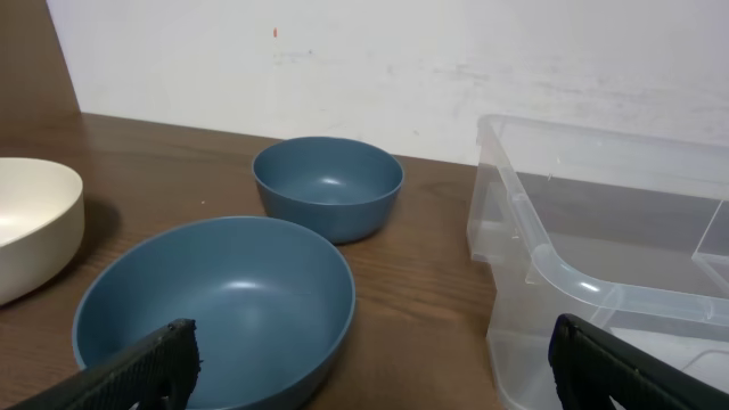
left/right distance from the fingertips to the white bowl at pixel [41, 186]
Left: 31 centimeters.

Test item: indicate whether the container at pixel [598, 220] is located left or right of the gripper.
Right.

